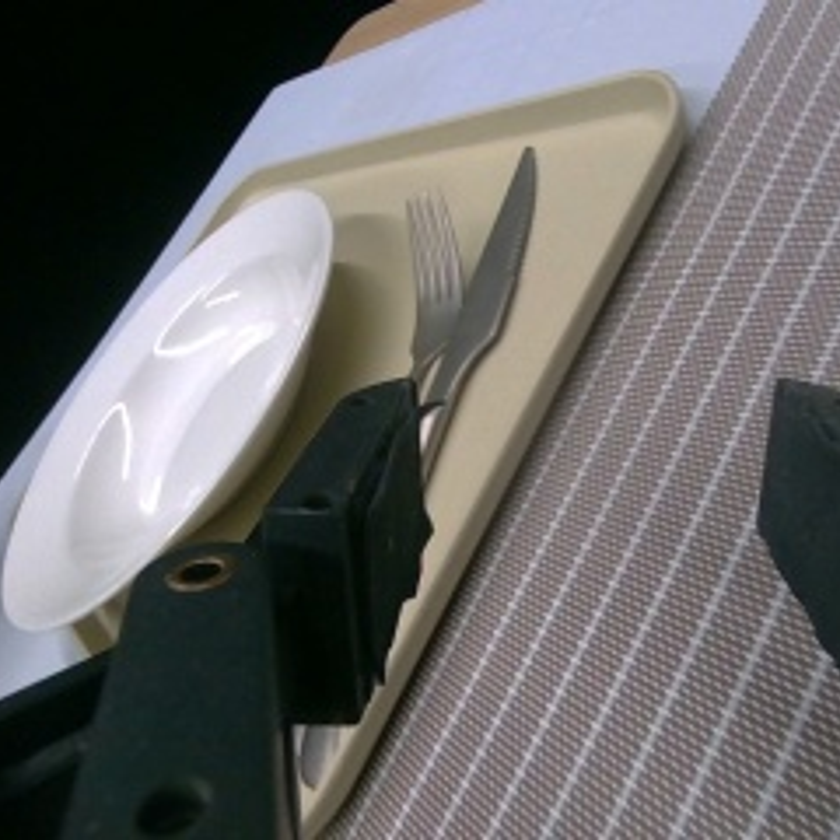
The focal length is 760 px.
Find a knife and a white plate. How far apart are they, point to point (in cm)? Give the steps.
Knife: at (495, 271), depth ≈ 26.4 cm
White plate: at (176, 411), depth ≈ 37.2 cm
Difference in the image plane ≈ 16.9 cm
Depth difference = 37.2 − 26.4 = 10.8 cm
Straight-line distance = √(difference in the image plane² + depth difference²) = √(16.9² + 10.8²) = 20.1 cm
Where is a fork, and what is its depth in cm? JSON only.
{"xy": [428, 225], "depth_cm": 31.7}
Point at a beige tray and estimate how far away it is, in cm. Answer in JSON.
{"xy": [603, 131], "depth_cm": 27.1}
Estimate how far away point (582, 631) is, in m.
0.172
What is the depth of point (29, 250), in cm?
70.3
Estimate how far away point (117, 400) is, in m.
0.367
